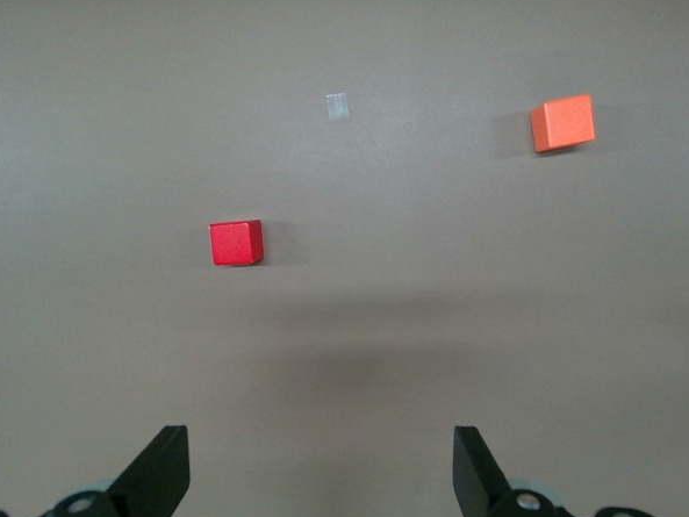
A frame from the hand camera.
Q1. distance from camera to the surface at 289,480?
A1. 61.3 cm.

Q2. Now find how far the surface at 653,230 is from the surface at 282,438.
A2. 54.0 cm.

Q3. In terms of depth, which comes first from the camera: the surface at 95,478 or the surface at 451,171?
A3. The surface at 451,171.

Q4. Camera distance of the surface at 282,438?
A4. 60.6 cm.

